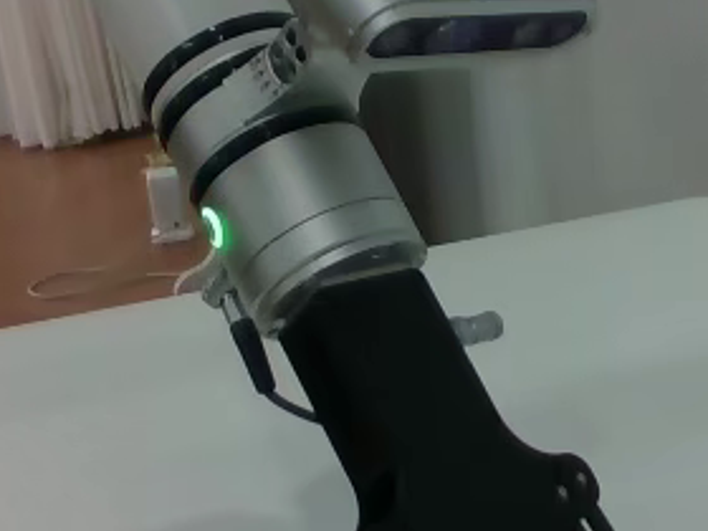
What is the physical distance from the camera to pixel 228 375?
812mm

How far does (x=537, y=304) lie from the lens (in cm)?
87.5

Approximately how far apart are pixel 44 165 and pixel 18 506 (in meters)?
3.109

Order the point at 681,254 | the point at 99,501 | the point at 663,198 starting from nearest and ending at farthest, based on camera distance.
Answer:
1. the point at 99,501
2. the point at 681,254
3. the point at 663,198

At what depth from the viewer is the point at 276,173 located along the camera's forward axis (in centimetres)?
45.5

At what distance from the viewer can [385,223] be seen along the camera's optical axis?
0.457m

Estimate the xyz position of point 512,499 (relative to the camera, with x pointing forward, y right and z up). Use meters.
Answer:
(0.427, 0.044, -0.066)

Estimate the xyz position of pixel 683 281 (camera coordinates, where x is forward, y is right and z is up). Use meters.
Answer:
(0.893, 0.195, -0.009)

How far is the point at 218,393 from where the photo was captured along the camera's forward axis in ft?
2.598

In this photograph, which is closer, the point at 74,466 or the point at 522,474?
the point at 522,474

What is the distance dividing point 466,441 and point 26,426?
1.287ft

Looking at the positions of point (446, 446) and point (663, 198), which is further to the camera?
point (663, 198)

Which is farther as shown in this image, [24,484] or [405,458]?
[24,484]

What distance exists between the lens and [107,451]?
29.02 inches

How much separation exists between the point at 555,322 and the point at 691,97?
40.9 cm

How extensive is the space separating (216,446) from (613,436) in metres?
0.189

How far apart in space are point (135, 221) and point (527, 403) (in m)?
2.583

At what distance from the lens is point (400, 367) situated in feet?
1.441

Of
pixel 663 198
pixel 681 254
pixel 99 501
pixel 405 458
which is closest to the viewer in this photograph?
pixel 405 458

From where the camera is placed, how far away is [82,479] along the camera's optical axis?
2.339 feet

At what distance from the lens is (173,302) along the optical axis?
0.922 m

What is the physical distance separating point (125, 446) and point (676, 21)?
64.7 centimetres

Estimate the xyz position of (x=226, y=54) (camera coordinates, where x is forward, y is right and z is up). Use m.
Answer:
(0.468, -0.038, 0.063)
